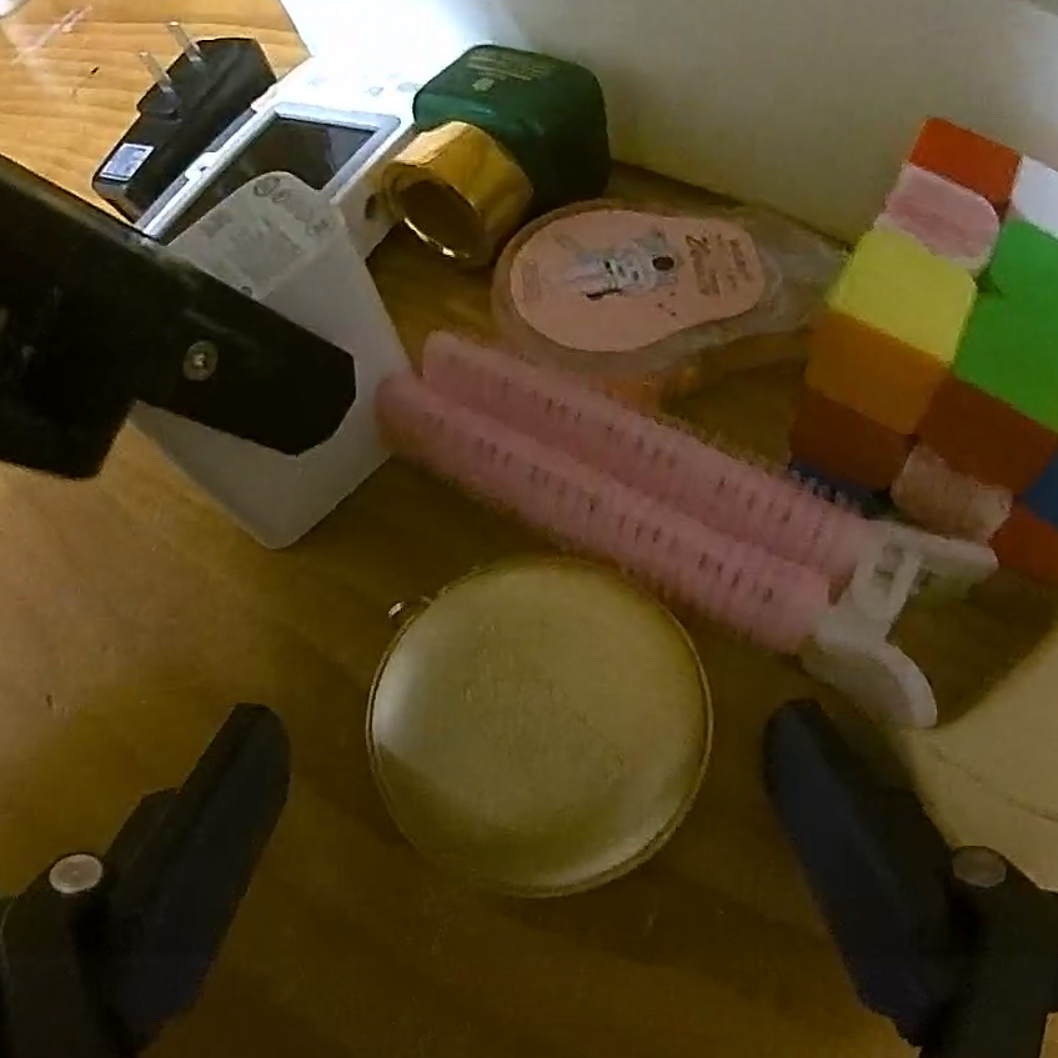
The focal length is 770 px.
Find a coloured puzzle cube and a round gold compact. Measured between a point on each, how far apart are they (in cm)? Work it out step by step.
Coloured puzzle cube: pixel (1004, 340), depth ≈ 9.5 cm
Round gold compact: pixel (540, 706), depth ≈ 11.5 cm
Difference in the image plane ≈ 8.7 cm
Depth difference = 11.5 - 9.5 = 2.0 cm
Distance = √(difference in the image plane² + depth difference²) = √(8.7² + 2.0²) = 8.9 cm
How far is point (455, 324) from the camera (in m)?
0.170
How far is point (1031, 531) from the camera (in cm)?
11.4
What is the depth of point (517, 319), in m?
0.150
